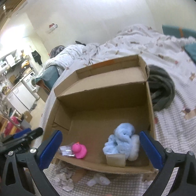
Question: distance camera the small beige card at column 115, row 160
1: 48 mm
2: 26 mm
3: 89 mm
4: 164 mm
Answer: 4

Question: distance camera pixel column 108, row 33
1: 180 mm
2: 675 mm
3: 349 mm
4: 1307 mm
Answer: 4

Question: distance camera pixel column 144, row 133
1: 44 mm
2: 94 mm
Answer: 2

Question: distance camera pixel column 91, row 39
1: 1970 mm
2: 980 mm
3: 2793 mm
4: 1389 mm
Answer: 4

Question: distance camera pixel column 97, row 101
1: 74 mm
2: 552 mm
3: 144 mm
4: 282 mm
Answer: 4

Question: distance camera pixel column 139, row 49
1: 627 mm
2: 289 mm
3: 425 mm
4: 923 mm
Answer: 1

